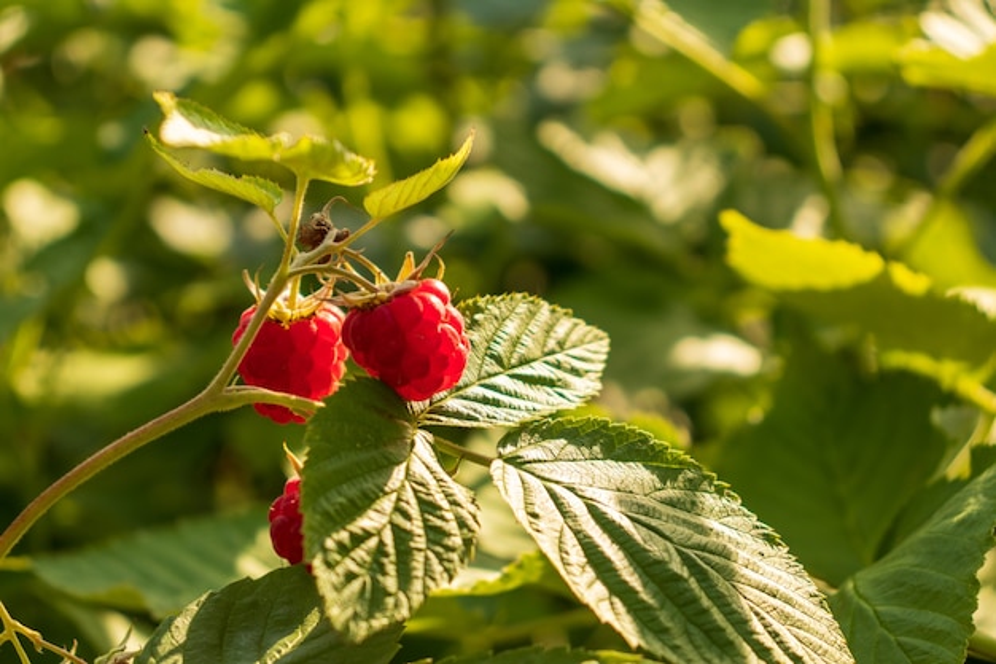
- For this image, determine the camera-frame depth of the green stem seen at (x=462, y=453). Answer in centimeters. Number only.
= 33.1
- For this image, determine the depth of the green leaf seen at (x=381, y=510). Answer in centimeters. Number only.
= 30.9
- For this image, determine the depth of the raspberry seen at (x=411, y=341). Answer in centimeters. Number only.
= 32.1
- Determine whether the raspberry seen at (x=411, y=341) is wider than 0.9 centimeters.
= Yes.
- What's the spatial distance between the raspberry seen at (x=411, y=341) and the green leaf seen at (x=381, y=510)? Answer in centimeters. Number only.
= 2.7
